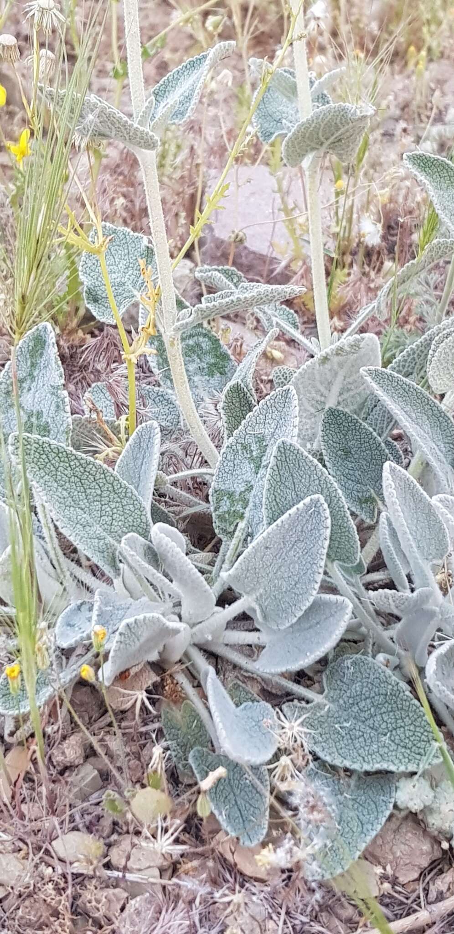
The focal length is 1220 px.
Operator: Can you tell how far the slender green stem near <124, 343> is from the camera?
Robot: That's 72 cm.
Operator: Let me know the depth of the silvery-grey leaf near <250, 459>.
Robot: About 74 cm from the camera.
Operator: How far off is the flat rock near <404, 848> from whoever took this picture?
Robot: The flat rock near <404, 848> sits about 67 cm away.
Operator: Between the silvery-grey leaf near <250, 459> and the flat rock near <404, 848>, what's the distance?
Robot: Just about 24 cm.
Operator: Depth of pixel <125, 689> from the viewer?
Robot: 71 cm, roughly.
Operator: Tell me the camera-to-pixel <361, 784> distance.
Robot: Maybe 68 cm.
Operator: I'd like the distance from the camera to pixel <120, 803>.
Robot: Close to 67 cm.
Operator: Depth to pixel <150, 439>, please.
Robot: Close to 74 cm.
